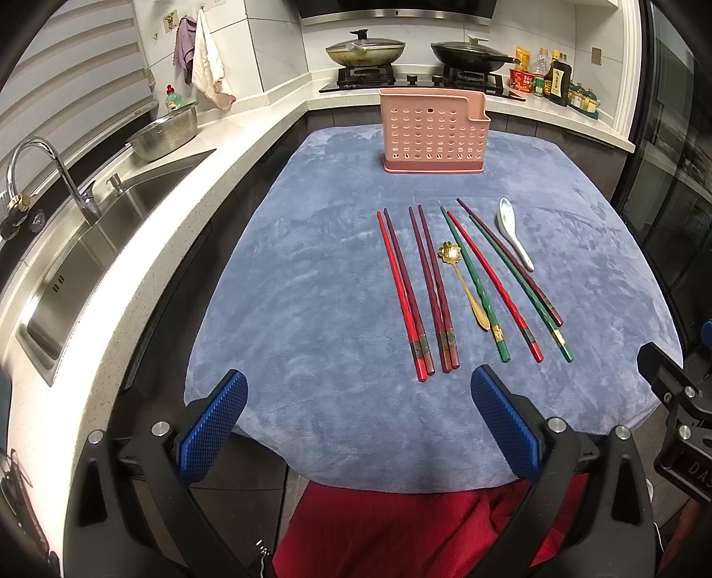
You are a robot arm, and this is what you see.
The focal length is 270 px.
What depth would a depth sensor at the camera report for the spot at pixel <528, 168>? Report lengths in centimetres. A rough figure will do. 45 centimetres.
Please report the distance between the lens and the spot at pixel <479, 362>. Report lengths in centimetres. A rough figure will do. That's 23 centimetres.
I'm trying to figure out if the pink perforated utensil holder at <430, 131> or the spot at pixel <329, 148> is closer to the camera. Which? The pink perforated utensil holder at <430, 131> is nearer the lens.
Which of the spot at pixel <340, 477> and the spot at pixel <398, 82> is the camera farther from? My answer is the spot at pixel <398, 82>.
Okay, the colander at <164, 133> versus the blue cloth at <311, 290>: which one's closer to the camera? It's the blue cloth.
Is it the white ceramic spoon at <509, 232> or the spot at pixel <573, 323> that's closer to the camera? Closer: the spot at pixel <573, 323>
does the gold spoon at <463, 285> exceed 65 centimetres in distance from the camera
(Y/N) N
Depth to the spot at pixel <514, 307>, please. Report lengths in centimetres. A rough figure will do. I'd say 26 centimetres.
